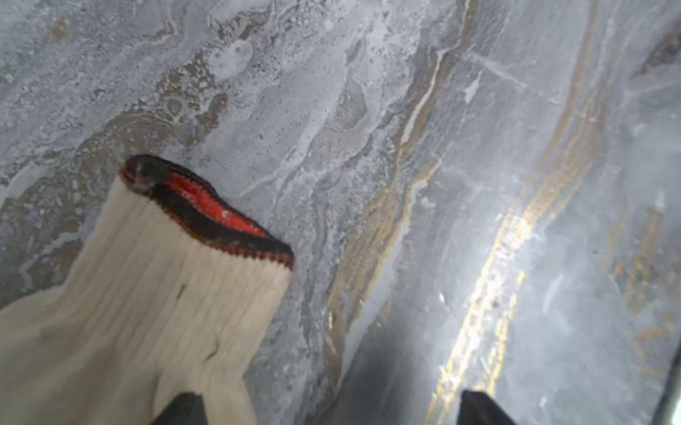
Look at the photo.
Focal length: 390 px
Let me know the depth of the spot at pixel (453,390). Give it in cm.
Answer: 13.0 cm
The spot at pixel (530,211) and the spot at pixel (395,83): distance in cm?
Answer: 6.3 cm
How far apart, point to point, are the spot at pixel (453,245) and the spot at pixel (475,223) in cm?
Answer: 1.1 cm
How much distance separates the camera from the spot at pixel (530,211) in cm?
Answer: 13.6 cm
